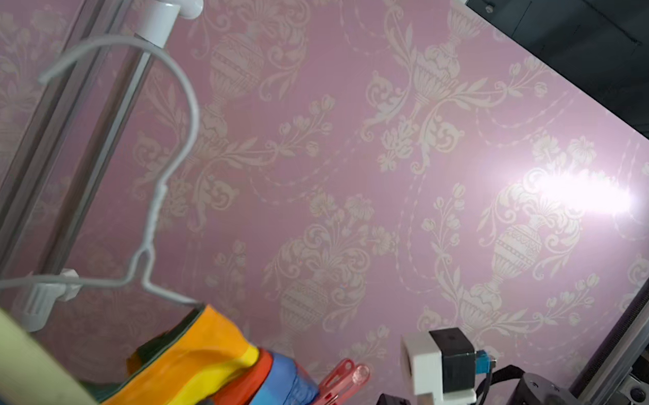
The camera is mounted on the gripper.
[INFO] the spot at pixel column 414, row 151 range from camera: 0.572 metres.
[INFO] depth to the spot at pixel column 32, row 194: 0.640 metres.
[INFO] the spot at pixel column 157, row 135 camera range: 0.622 metres.
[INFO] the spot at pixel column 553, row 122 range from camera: 0.532 metres.
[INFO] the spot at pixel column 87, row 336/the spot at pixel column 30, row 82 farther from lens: The spot at pixel column 87, row 336.
